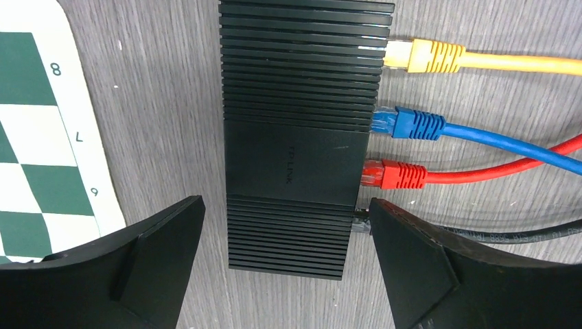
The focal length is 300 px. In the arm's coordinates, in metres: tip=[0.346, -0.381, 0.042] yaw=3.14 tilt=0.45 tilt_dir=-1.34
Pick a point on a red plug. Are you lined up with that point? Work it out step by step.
Red plug: pixel (386, 174)
Going straight down, the gripper lands at: (284, 201)
Gap right in the picture ~ 0.050 m
Gap up in the picture ~ 0.014 m
Picture right, in the arm's axes = (cos(yaw), sin(yaw)) = (cos(3.14), sin(3.14)) = (-1.000, 0.002)
Picture up, in the arm's axes = (-sin(yaw), cos(yaw)) = (-0.002, -1.000)
Move = gap right * picture right + gap up * picture up = 0.050 * (-1.000, 0.002) + 0.014 * (-0.002, -1.000) = (-0.050, -0.014) m
Target = tip + move = (0.346, -0.381) + (-0.050, -0.014) = (0.296, -0.395) m
Length of the move = sqrt((-0.050)**2 + (-0.014)**2) = 0.052 m
Lined up (within 0.02 m)? 0.052 >= 0.02, so no
